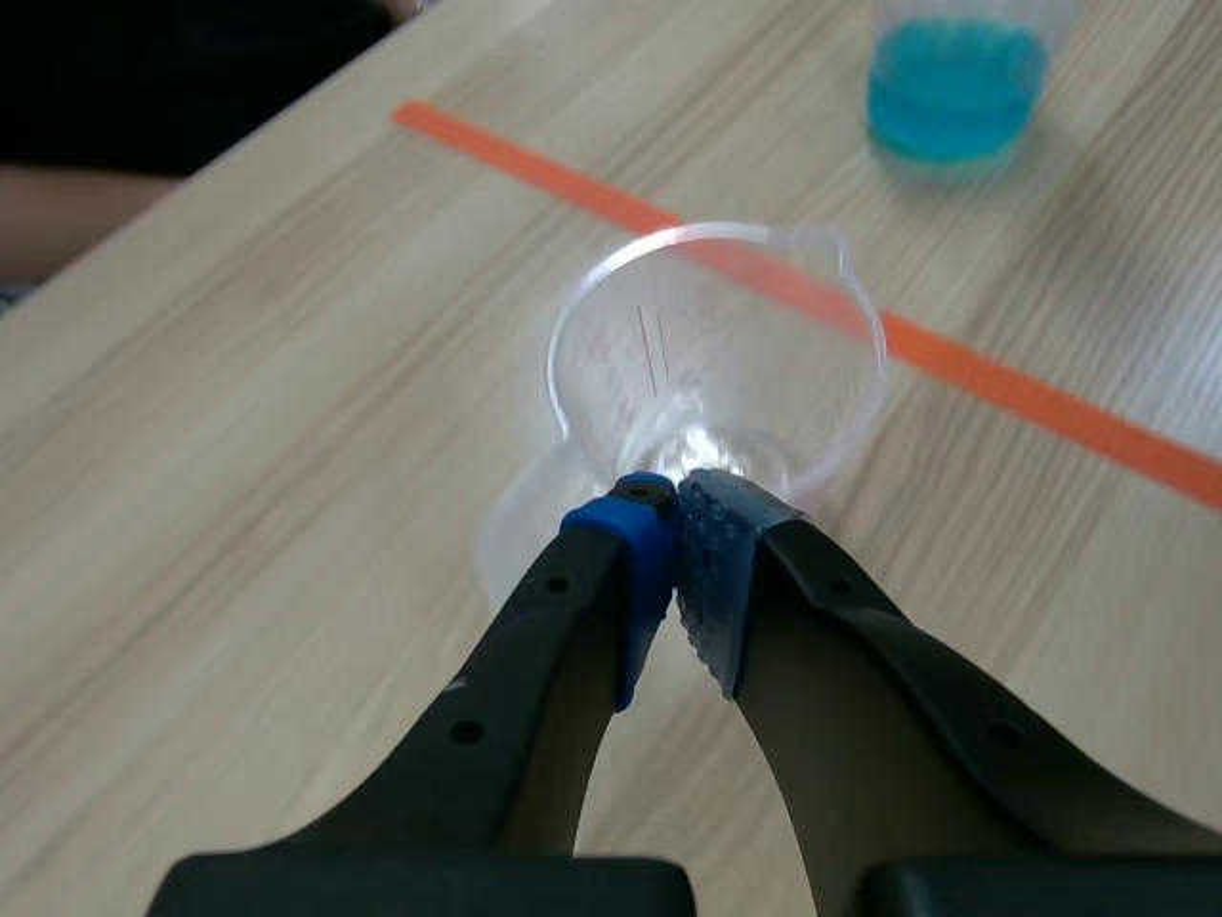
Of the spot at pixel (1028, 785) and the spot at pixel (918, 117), the spot at pixel (1028, 785) is higher.
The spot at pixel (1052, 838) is 0.193 m above the tabletop.
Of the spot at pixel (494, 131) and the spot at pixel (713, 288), the spot at pixel (494, 131) is lower.
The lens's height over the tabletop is 0.253 m.
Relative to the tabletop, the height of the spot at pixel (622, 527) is 0.161 m.
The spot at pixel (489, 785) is 0.192 m above the tabletop.
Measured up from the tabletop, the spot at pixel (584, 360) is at 0.071 m.
